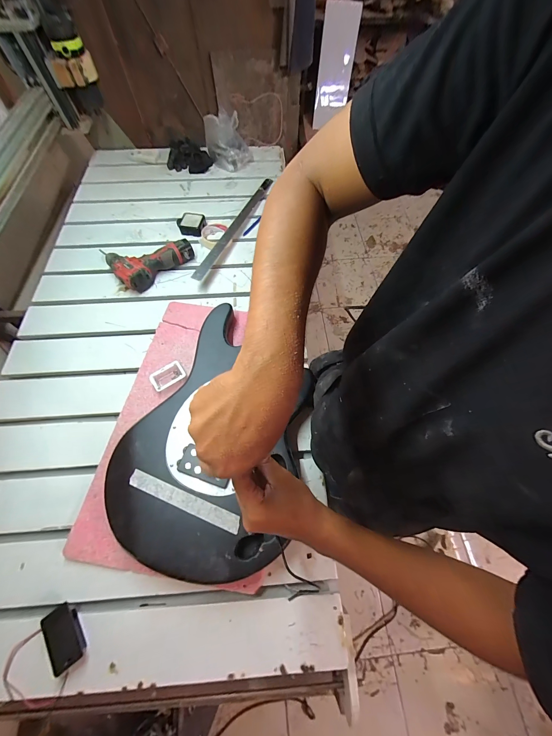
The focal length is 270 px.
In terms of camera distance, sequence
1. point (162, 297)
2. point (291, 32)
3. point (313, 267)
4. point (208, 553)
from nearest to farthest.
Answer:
point (313, 267) < point (208, 553) < point (162, 297) < point (291, 32)

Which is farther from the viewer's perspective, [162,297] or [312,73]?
[312,73]

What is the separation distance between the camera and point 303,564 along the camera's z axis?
45.5 cm

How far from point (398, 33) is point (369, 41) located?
6.93 inches

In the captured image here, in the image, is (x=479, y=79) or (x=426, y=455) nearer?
(x=479, y=79)

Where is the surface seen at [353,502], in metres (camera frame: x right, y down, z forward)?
(0.121, 0.210, 0.424)

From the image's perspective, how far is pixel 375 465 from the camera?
1.136ft

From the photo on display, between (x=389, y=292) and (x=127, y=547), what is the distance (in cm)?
52.0

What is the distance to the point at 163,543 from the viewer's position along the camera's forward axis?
1.376 feet

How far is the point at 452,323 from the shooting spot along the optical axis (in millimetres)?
223

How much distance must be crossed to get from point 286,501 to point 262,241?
0.28m

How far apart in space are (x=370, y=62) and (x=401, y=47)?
0.634 feet

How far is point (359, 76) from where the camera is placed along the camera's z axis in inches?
75.55

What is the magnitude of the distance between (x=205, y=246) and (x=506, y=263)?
2.427ft

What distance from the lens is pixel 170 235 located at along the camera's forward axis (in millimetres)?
806

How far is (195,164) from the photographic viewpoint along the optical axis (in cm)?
90.7

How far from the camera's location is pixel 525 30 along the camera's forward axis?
0.15m

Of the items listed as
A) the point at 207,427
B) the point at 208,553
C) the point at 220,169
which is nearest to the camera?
the point at 207,427

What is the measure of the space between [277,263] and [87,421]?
53.9cm

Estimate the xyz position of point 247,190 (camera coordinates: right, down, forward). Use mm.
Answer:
(-95, -588, 900)

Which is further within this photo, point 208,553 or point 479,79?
point 208,553

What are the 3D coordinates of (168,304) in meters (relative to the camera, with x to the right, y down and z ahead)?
(-0.272, -0.160, 0.686)

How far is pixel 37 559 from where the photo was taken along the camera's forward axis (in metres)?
0.46
